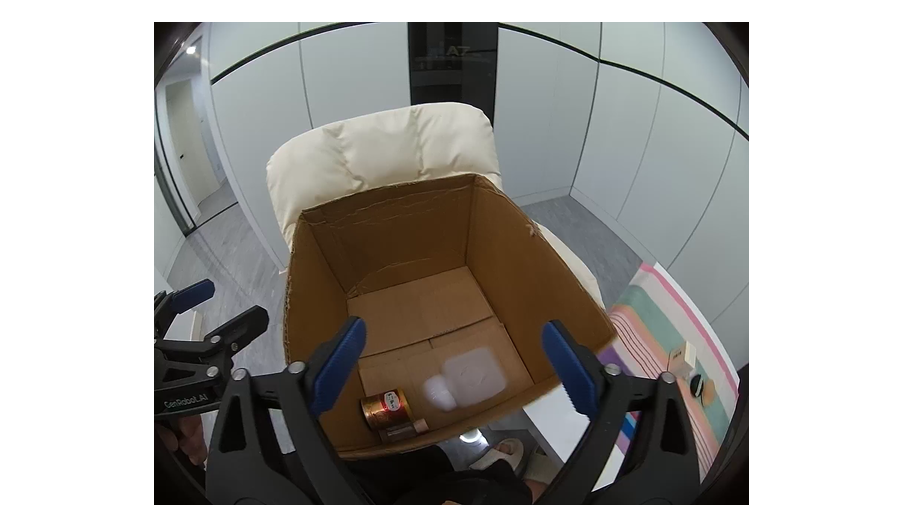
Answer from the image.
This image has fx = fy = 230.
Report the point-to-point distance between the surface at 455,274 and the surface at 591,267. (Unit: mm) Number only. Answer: 911
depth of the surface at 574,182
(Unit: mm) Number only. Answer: 1421
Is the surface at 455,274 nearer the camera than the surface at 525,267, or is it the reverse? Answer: surface at 525,267
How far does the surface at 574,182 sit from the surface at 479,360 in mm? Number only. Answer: 1534
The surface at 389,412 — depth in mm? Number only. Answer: 242
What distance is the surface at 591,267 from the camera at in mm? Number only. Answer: 1039
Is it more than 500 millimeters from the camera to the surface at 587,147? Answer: yes
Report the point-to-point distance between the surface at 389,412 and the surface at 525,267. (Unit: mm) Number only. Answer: 265
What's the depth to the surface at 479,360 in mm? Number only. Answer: 343
